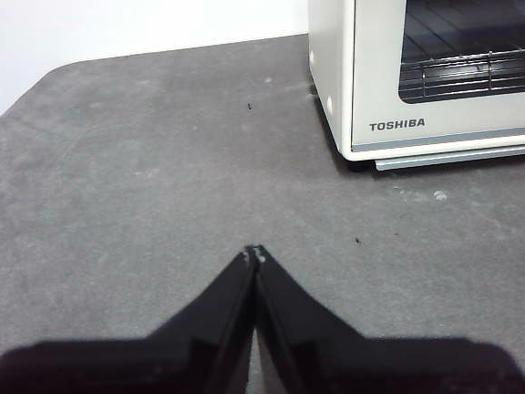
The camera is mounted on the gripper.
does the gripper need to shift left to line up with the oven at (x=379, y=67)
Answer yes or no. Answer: No
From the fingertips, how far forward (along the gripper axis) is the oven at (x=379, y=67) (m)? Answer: 0.197
